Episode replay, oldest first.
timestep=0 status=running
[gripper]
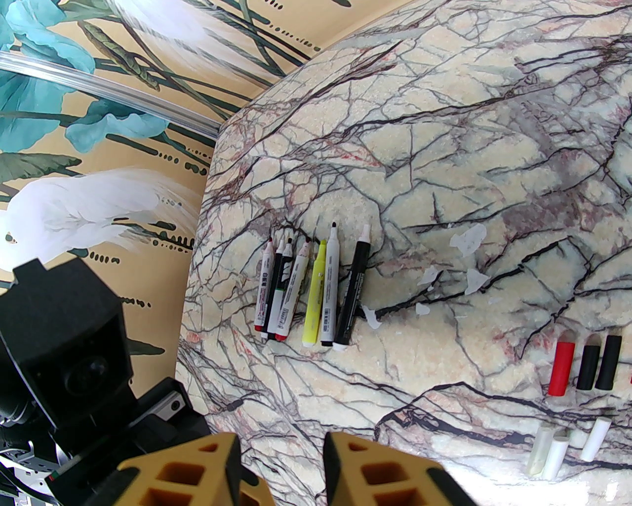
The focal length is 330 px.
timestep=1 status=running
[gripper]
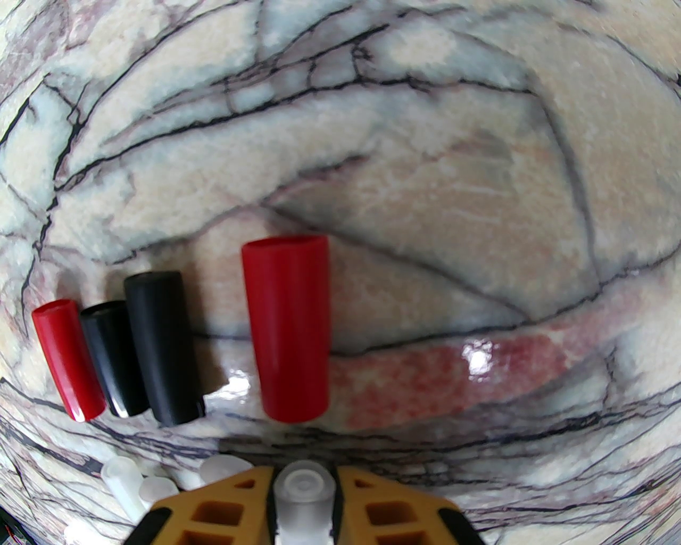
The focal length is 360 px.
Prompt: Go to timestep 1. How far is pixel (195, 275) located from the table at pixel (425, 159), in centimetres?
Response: 5.9

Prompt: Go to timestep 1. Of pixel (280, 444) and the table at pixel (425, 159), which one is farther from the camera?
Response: pixel (280, 444)

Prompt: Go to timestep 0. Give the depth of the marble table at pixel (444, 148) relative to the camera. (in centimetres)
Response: 28.4

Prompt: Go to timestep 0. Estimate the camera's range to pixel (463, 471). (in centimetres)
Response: 19.3

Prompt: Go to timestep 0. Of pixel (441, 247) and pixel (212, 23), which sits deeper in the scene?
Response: pixel (212, 23)

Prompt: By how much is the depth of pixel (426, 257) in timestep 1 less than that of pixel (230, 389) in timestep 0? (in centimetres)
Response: 40.8

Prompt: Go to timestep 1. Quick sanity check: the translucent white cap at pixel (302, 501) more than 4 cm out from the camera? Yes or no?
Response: Yes.

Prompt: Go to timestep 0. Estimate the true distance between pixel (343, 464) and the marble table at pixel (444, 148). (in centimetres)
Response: 30.3

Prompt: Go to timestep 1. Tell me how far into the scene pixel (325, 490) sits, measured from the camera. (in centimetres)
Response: 8.0

